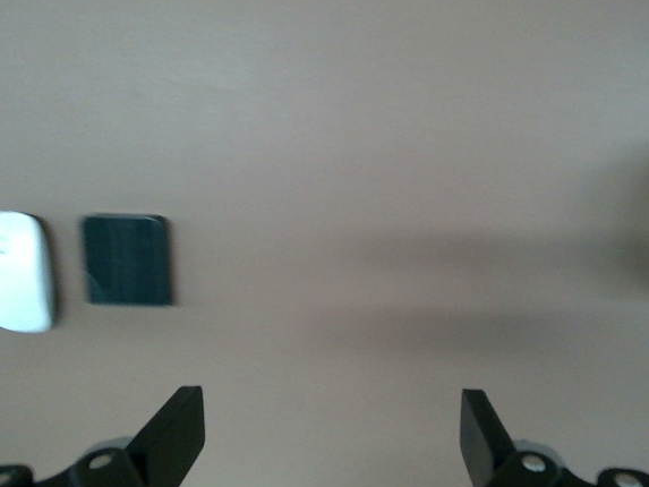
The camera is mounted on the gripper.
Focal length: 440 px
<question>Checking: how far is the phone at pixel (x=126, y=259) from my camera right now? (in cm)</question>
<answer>39.1 centimetres.</answer>
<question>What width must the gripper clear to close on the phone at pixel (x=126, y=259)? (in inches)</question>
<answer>3.0 inches.</answer>
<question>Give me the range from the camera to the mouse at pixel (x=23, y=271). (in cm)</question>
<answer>38.8 centimetres.</answer>
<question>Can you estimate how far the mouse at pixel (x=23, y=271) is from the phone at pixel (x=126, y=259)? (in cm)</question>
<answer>9.2 centimetres.</answer>
